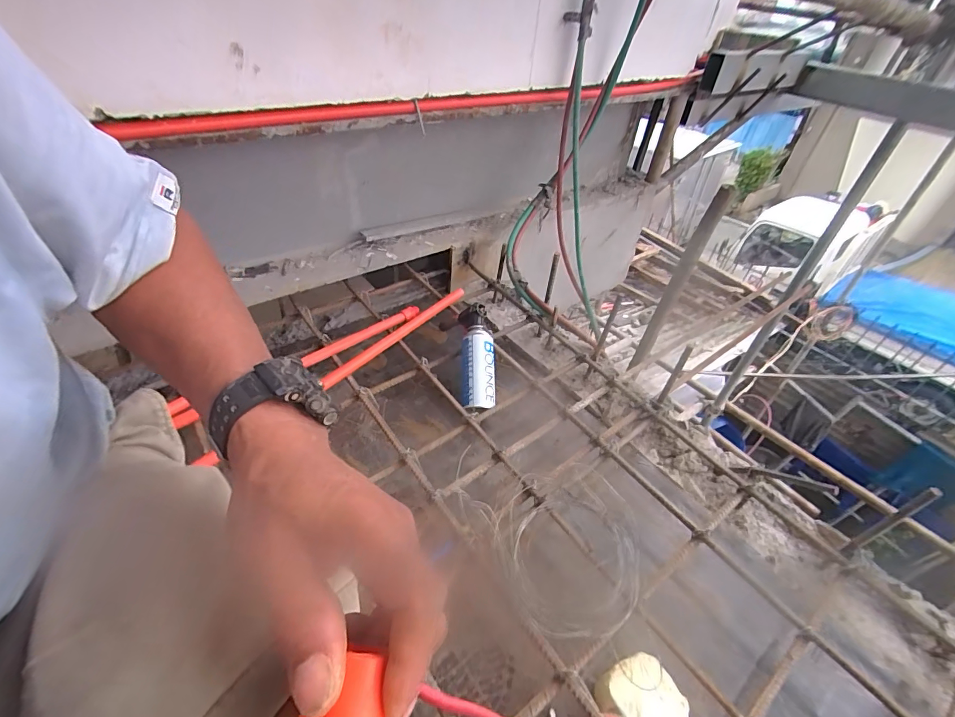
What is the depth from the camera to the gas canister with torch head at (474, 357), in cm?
87.4
